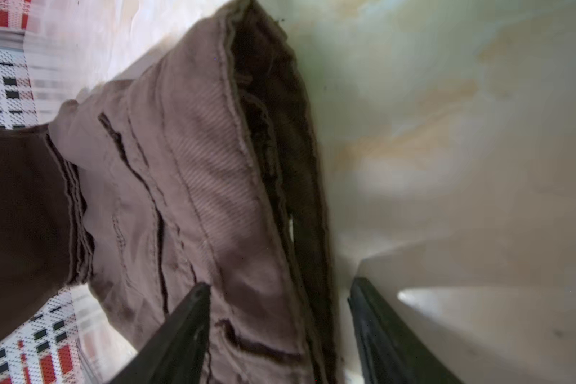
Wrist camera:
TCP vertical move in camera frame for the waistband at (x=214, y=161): up
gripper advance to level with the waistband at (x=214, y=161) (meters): 0.015
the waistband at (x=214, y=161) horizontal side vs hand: left
